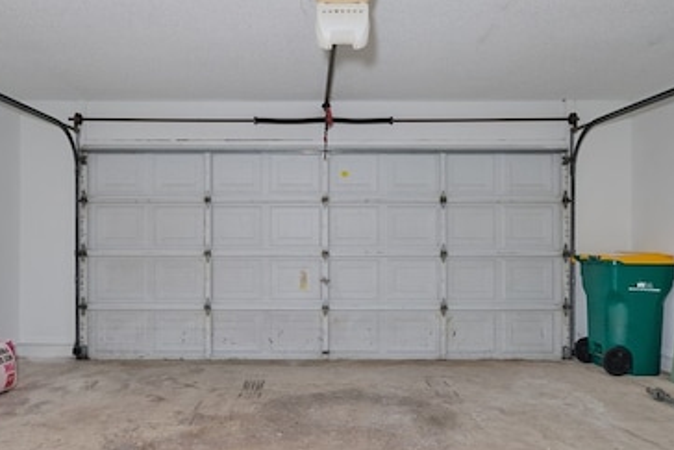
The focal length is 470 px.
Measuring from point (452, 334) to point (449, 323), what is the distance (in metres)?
0.12

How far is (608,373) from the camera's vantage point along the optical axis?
14.2 ft

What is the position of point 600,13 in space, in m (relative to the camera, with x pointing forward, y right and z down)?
(3.02, 1.66, -1.32)

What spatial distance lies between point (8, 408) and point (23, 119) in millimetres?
2991

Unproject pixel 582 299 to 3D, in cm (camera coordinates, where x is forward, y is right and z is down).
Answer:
(490, 252, 77)

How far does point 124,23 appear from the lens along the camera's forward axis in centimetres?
307

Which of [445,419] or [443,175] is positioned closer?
[445,419]

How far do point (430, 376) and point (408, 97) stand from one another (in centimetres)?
269

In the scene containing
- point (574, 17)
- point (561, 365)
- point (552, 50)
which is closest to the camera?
point (574, 17)

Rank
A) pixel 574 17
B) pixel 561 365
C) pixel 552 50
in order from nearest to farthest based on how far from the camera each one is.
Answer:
1. pixel 574 17
2. pixel 552 50
3. pixel 561 365

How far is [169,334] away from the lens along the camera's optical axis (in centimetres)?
482

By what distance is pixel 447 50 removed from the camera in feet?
11.7

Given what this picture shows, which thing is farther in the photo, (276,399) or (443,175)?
(443,175)

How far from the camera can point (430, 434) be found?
9.74 feet

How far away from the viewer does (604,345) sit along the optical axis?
439cm

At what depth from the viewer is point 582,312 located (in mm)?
4905

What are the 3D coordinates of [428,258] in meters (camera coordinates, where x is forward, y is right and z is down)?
(4.91, 0.94, 0.35)

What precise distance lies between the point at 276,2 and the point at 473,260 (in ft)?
10.6

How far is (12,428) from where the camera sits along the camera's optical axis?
302 centimetres

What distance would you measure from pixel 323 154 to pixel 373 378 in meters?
2.26

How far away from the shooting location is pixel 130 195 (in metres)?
4.85

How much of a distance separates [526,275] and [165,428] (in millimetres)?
3693

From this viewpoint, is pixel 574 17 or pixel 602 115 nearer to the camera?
pixel 574 17
